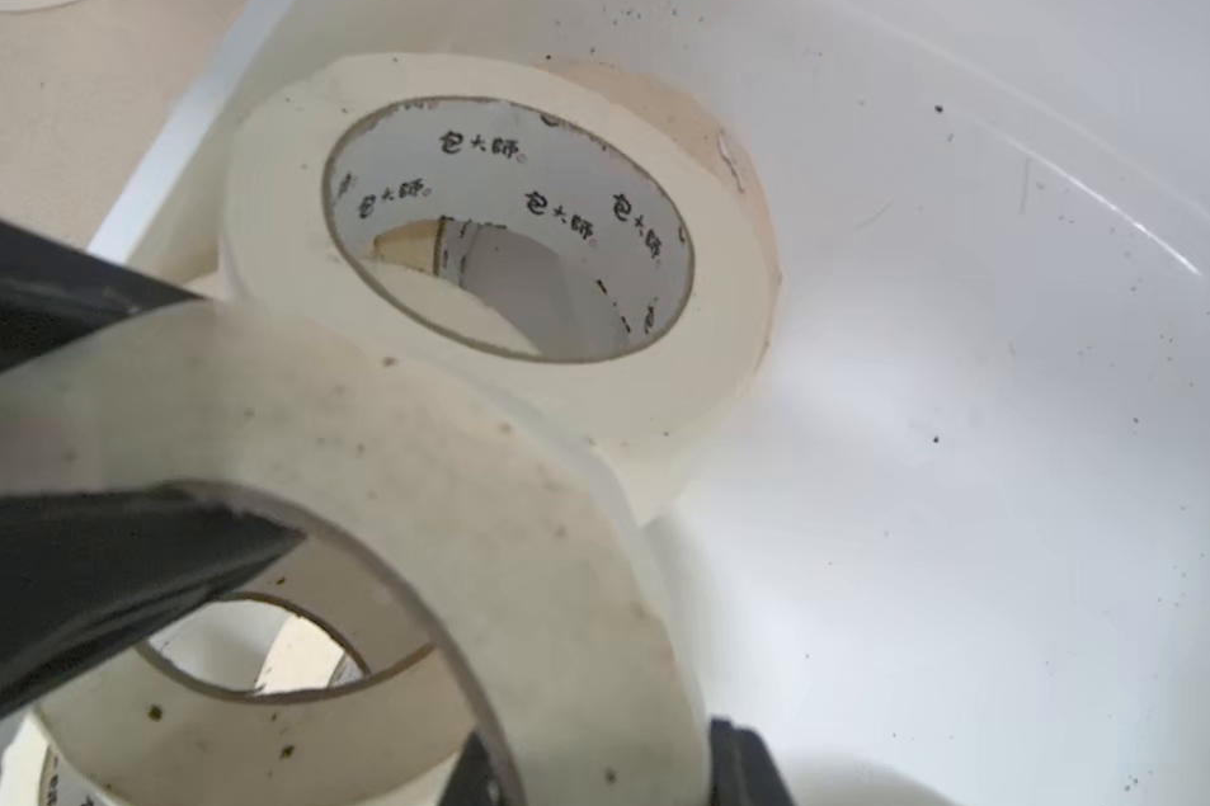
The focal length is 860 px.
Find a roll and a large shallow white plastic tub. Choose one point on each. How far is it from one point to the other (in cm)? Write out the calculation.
Roll: at (389, 144), depth ≈ 20.2 cm
Large shallow white plastic tub: at (1167, 536), depth ≈ 27.1 cm
Difference in the image plane ≈ 25.1 cm
Depth difference = 27.1 − 20.2 = 6.9 cm
Distance = √(difference in the image plane² + depth difference²) = √(25.1² + 6.9²) = 26.0 cm
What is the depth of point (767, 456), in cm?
27.6
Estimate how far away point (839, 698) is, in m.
0.265
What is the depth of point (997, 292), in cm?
28.2
